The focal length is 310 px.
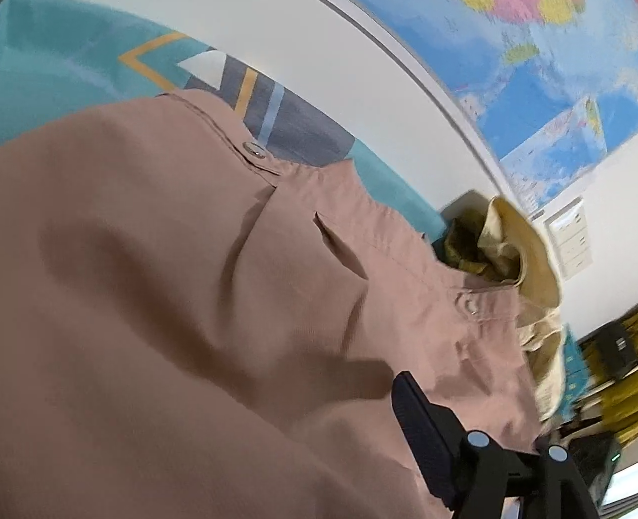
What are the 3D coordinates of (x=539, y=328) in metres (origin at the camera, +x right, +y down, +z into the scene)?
(0.305, 0.083, 0.332)

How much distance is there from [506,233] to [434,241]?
0.10 meters

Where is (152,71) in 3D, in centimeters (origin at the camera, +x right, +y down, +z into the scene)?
(-14.0, -17.2, 20.4)

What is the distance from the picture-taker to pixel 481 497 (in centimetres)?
4.9

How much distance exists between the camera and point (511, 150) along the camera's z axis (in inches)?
12.48

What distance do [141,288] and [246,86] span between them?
22.8 centimetres

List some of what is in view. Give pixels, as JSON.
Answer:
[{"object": "pink shirt", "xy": [153, 333]}]

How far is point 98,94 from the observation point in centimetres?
17.6

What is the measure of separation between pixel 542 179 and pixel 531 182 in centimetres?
2.3

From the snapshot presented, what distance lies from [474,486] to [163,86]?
0.32 meters

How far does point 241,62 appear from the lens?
0.752ft

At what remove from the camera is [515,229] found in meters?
0.34

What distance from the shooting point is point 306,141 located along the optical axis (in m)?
0.29

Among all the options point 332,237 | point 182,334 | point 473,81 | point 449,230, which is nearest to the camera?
point 182,334

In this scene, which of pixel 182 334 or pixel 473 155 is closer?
pixel 182 334

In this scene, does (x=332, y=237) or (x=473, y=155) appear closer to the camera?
(x=332, y=237)

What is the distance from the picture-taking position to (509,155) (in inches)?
12.70

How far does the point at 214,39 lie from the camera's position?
0.21 m
